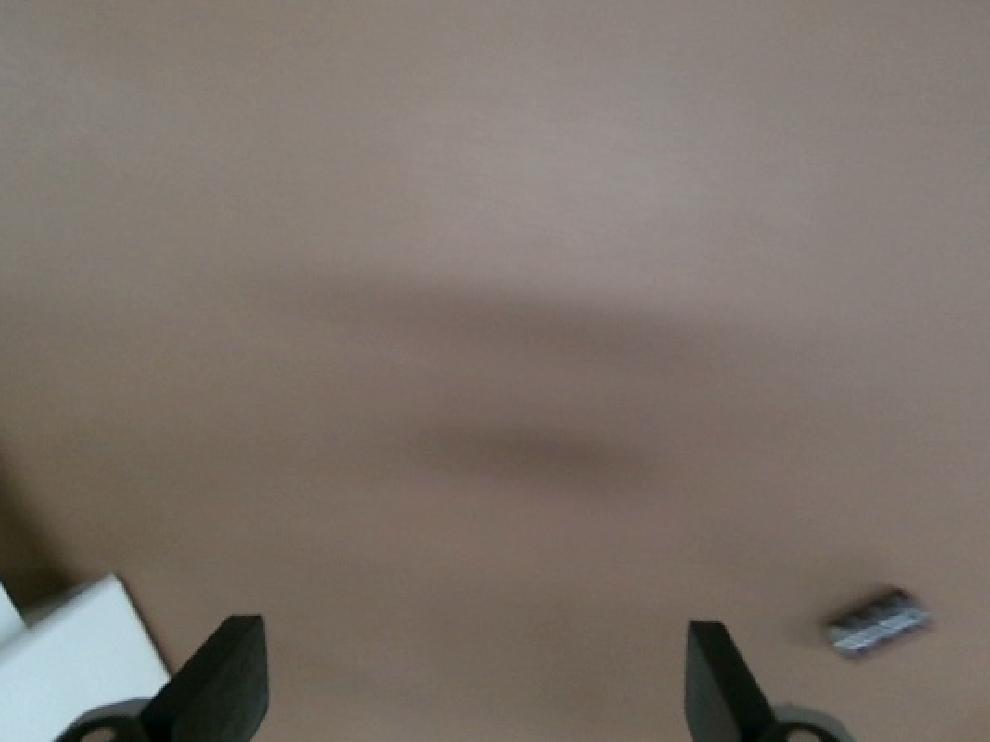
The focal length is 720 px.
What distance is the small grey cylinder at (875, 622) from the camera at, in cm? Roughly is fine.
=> The camera sees the small grey cylinder at (875, 622) at a depth of 50 cm.
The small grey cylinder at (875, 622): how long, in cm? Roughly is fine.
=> At its longest, the small grey cylinder at (875, 622) measures roughly 7 cm.
